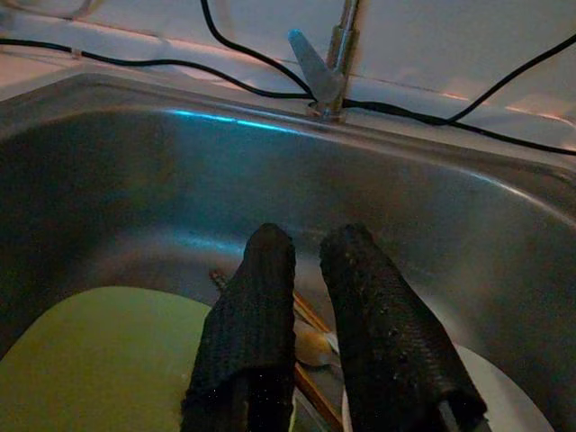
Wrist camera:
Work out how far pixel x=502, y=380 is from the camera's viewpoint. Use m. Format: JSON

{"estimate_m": 0.301}

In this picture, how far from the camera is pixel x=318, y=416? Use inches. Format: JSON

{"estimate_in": 12.1}

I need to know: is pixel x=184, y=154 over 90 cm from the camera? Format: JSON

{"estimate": false}

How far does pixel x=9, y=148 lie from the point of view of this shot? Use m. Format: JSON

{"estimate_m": 0.266}

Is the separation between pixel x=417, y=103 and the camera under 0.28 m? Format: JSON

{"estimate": false}

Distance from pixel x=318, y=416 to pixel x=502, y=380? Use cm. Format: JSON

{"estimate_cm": 15.9}

